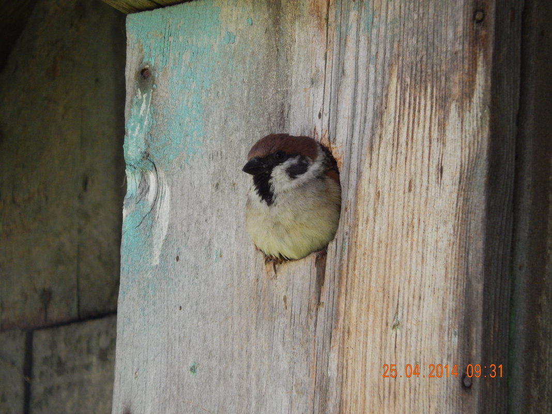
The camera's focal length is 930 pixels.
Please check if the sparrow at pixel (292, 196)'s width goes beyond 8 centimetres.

no

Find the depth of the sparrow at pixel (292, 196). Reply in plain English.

The estimated depth of the sparrow at pixel (292, 196) from the camera is 51.3 centimetres.

